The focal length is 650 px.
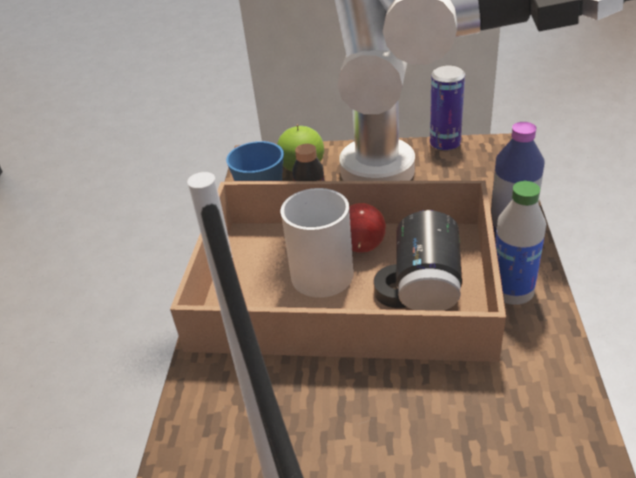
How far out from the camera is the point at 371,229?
87.0 centimetres

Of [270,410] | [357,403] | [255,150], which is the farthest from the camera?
[255,150]

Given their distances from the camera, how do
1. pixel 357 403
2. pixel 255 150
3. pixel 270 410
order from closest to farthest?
pixel 270 410 < pixel 357 403 < pixel 255 150

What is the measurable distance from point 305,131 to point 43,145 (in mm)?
1896

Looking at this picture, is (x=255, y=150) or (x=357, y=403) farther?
(x=255, y=150)

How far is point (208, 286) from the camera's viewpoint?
0.878 metres

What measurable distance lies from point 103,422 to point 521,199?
3.904 feet

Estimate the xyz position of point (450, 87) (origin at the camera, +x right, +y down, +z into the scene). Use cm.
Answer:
(21.0, -23.9, 102.3)

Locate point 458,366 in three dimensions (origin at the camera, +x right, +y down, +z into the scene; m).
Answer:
(0.163, 0.147, 0.749)

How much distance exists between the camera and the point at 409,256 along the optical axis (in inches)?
30.25

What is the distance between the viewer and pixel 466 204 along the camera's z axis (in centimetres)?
92.1

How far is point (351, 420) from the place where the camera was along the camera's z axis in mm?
705

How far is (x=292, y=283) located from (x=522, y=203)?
319 mm

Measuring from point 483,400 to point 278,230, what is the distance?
401 mm

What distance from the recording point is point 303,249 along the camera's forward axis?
2.634 feet

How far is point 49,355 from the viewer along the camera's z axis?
1.715 meters

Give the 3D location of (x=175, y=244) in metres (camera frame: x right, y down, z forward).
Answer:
(-0.446, 0.018, 2.031)

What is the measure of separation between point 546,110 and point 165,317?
5.344 feet

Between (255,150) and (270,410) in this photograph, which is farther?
(255,150)

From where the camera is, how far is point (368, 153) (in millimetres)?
1010

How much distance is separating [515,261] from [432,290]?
108mm

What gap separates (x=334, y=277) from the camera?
834 mm

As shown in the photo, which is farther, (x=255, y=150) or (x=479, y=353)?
(x=255, y=150)
